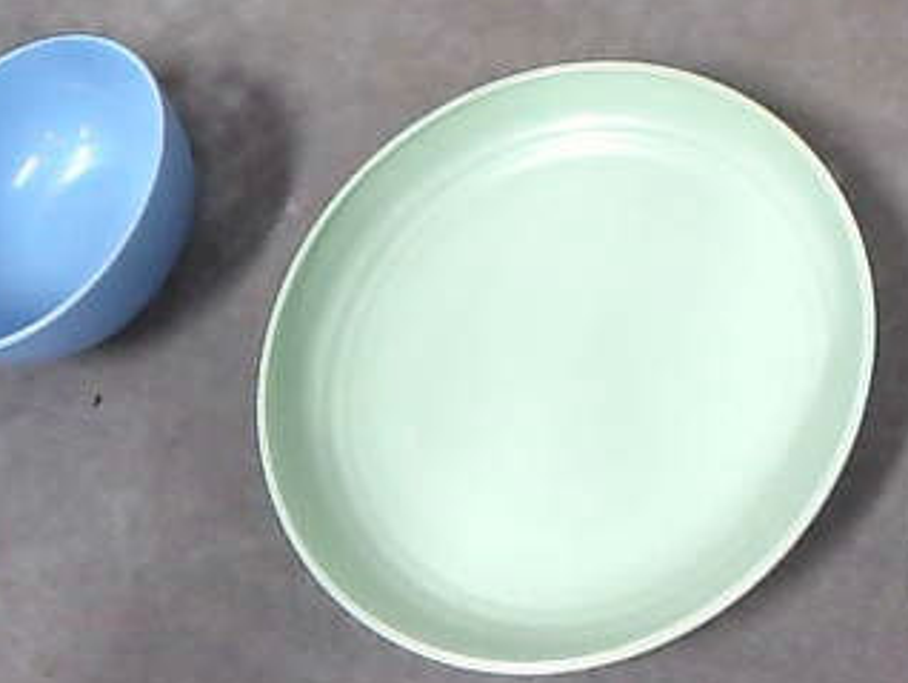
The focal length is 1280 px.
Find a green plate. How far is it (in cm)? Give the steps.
Position in the image: (566, 372)
Edge pixels: (335, 598), (795, 137)
Size in the image = sqrt((795 - 335)^2 + (598 - 137)^2) = 651 px
True size ≈ 19.7 cm
Distance from the camera = focal length * true size / size in the image = 1280 * 19.7 / 651 = 38.7 cm
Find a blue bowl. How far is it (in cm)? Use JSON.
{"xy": [32, 221], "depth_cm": 53.2}
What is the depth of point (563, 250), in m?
0.427
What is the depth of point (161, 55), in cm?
56.3
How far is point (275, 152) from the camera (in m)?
0.509
